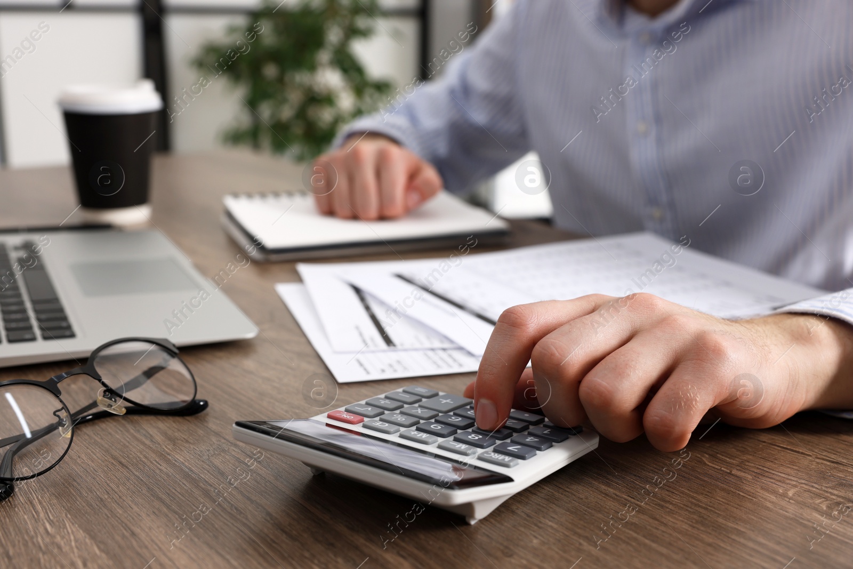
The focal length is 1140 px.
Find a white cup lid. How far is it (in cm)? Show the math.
Pixel: (111, 99)
Edge pixels: (59, 99), (161, 98)
Size in pixels = √((161 − 59)² + (99 − 98)²) = 102 px
True size ≈ 7.7 cm
Distance = focal length × true size ÷ size in pixels = 1140 × 7.7 ÷ 102 = 86.1 cm
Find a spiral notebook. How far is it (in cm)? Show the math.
Pixel: (349, 237)
Edge pixels: (224, 227), (508, 227)
Size in pixels = 508 − 224 = 284 px
True size ≈ 20.6 cm
Distance = focal length × true size ÷ size in pixels = 1140 × 20.6 ÷ 284 = 82.7 cm
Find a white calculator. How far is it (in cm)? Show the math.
Pixel: (425, 447)
Edge pixels: (233, 429), (591, 449)
Size in pixels = √((591 − 233)² + (449 − 429)²) = 359 px
True size ≈ 15.0 cm
Distance = focal length × true size ÷ size in pixels = 1140 × 15.0 ÷ 359 = 47.6 cm
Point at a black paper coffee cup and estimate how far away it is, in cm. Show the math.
Pixel: (112, 149)
Edge pixels: (110, 88), (117, 224)
Size in pixels = √((117 − 110)² + (224 − 88)²) = 136 px
True size ≈ 10.5 cm
Distance = focal length × true size ÷ size in pixels = 1140 × 10.5 ÷ 136 = 88.0 cm
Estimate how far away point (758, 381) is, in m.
0.502
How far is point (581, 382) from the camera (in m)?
0.484
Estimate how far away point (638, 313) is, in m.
0.506
